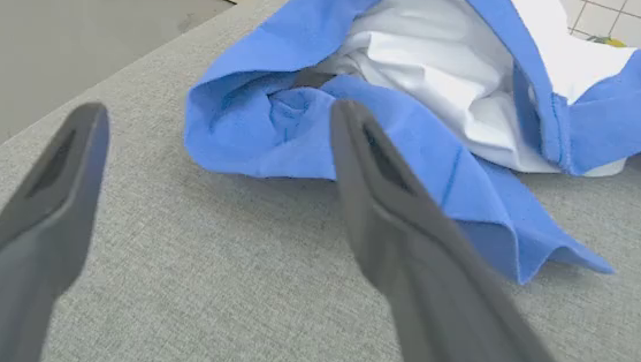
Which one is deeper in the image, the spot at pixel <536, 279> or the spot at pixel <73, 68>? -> spot at pixel <73, 68>
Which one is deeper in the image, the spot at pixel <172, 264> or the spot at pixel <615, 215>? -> spot at pixel <615, 215>
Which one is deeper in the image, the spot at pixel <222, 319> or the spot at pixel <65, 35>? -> spot at pixel <65, 35>
